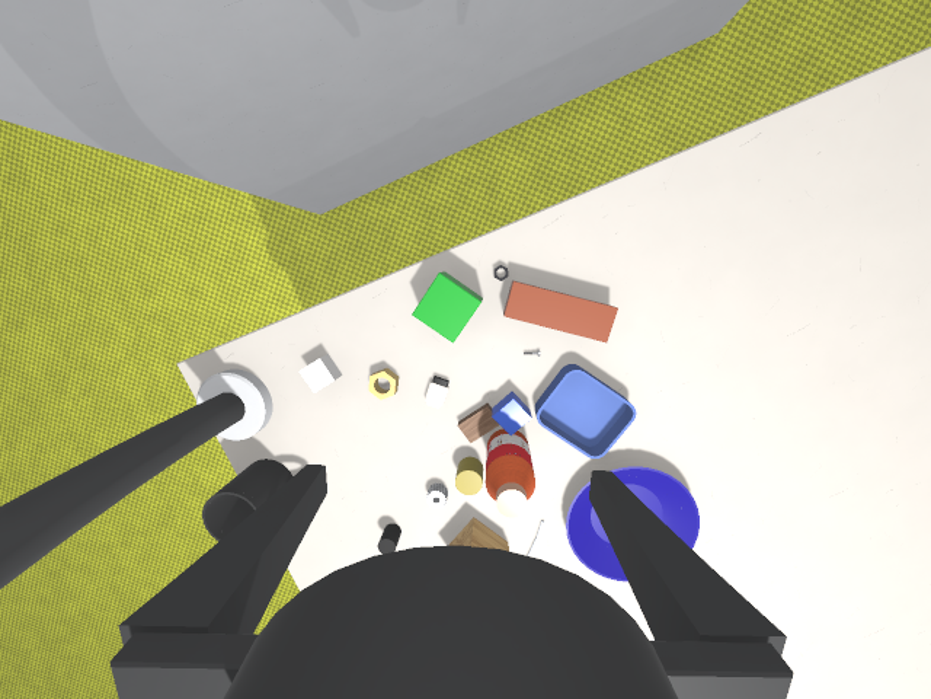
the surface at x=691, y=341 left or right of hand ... right
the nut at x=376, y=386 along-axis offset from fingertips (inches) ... 13.5
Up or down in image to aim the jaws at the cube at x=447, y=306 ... up
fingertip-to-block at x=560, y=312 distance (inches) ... 12.7
